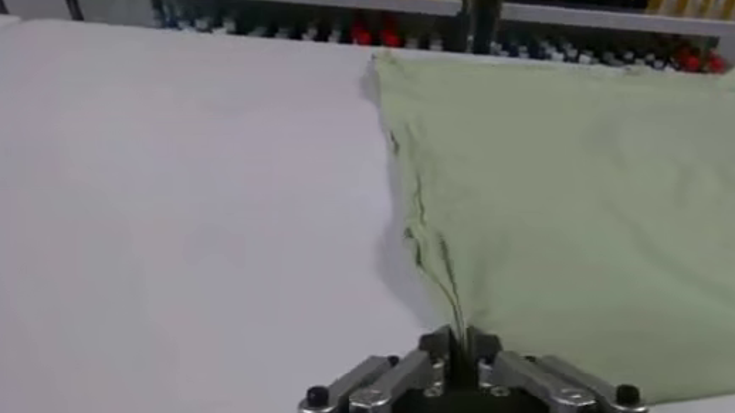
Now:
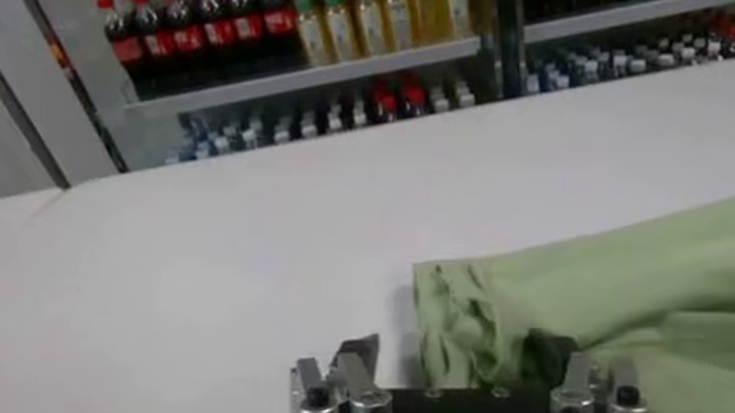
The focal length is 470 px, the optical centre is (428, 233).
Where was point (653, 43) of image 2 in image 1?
[620, 53]
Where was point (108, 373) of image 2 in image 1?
[49, 167]
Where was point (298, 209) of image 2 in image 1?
[241, 91]
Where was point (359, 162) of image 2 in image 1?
[306, 69]
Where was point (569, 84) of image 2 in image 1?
hidden
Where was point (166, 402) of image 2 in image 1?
[96, 194]
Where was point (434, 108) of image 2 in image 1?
hidden
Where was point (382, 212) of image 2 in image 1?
[311, 109]
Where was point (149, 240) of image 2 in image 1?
[102, 83]
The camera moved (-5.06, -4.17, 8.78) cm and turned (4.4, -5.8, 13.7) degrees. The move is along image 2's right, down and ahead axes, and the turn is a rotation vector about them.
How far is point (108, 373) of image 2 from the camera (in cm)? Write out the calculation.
Same point in image 1: (49, 167)
Lens distortion: small
With the camera's turn undone = (49, 167) rotated by (-4.4, 5.8, -13.7) degrees = (121, 286)
Parallax in y = 286 - 373 = -87 px
Pixels from centre = 286 - 233 = 53 px
Depth = (focal length * move down - pixels from centre * move ahead) / parallax = (470 * (-4.17) - 53 * 8.78) / (-87) = (-1959.9 - 465.34) / (-87) = -2425.24 / (-87) = 27.9 cm
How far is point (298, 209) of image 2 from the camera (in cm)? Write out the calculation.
Same point in image 1: (241, 91)
Lens distortion: small
With the camera's turn undone = (241, 91) rotated by (-4.4, 5.8, -13.7) degrees = (274, 174)
Parallax in y = 174 - 209 = -35 px
Pixels from centre = 174 - 233 = -59 px
Depth = (focal length * move down - pixels from centre * move ahead) / parallax = (470 * (-4.17) - (-59) * 8.78) / (-35) = (-1959.9 - (-518.02)) / (-35) = -1441.88 / (-35) = 41.2 cm
